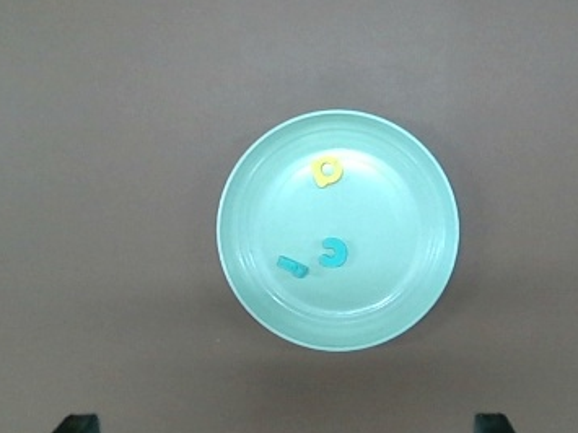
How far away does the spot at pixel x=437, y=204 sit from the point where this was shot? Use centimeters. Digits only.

51.3

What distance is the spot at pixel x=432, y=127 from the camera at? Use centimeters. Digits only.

52.5

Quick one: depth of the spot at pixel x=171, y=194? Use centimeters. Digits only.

55.3

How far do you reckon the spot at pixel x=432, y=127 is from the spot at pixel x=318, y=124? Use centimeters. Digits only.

9.7

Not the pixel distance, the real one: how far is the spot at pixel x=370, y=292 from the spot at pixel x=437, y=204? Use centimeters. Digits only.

9.3

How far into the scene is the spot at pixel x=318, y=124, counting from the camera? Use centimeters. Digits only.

51.8

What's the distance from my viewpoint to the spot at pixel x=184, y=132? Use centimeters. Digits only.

54.8

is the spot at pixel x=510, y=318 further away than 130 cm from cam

no

